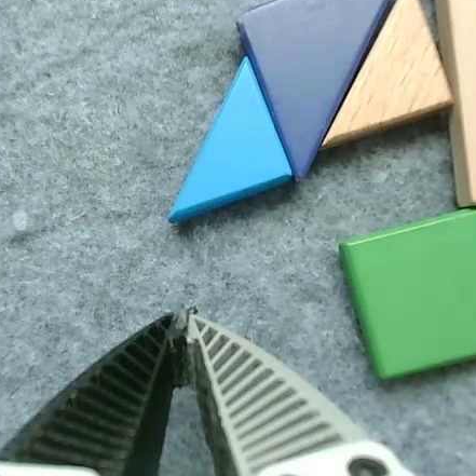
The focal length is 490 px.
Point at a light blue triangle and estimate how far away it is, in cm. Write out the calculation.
Location: (235, 149)
Opposite edges: (205, 138), (289, 178)
Apparent size = sqrt((289 - 205)**2 + (178 - 138)**2) = 93 px
Physical size ~ 2.4 cm
Depth = focal length * physical size / apparent size = 490 * 2.4 / 93 = 12.6 cm
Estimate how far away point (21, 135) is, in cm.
14.1
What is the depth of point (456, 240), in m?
0.119
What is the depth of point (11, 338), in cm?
13.8
